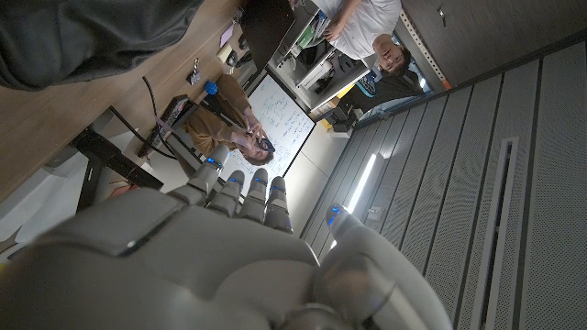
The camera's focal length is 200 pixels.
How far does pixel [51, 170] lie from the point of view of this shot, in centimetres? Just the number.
39.9
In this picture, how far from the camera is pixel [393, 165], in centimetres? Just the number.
201.4
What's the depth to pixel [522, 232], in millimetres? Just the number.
1034
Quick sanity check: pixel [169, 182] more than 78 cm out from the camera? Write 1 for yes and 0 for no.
1
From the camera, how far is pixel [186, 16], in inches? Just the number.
11.5
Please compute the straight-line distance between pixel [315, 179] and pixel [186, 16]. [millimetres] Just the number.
2408
